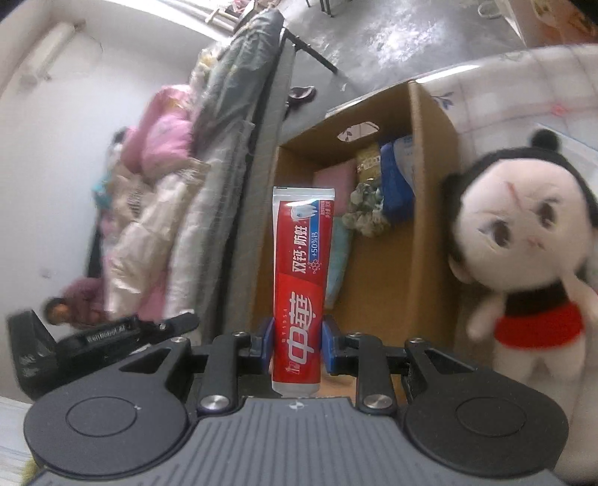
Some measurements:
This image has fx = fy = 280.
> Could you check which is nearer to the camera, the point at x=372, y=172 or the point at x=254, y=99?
point at x=372, y=172
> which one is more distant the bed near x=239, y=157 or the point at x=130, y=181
point at x=130, y=181
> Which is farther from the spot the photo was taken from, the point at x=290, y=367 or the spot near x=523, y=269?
spot near x=523, y=269
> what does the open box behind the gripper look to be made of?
cardboard
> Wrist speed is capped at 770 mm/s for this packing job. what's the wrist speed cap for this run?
770 mm/s
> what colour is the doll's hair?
black
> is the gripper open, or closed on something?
closed on a tube
